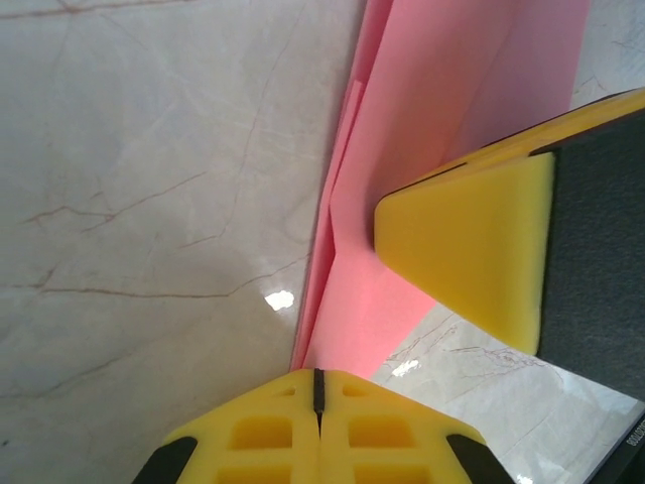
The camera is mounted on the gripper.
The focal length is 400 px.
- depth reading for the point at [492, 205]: 2.6 inches
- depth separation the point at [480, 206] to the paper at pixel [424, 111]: 1.2 inches
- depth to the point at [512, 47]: 4.5 inches
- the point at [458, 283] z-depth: 3.0 inches
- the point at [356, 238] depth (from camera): 3.7 inches
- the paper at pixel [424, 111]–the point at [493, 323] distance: 2.2 inches
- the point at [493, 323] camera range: 2.8 inches
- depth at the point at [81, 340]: 2.5 inches
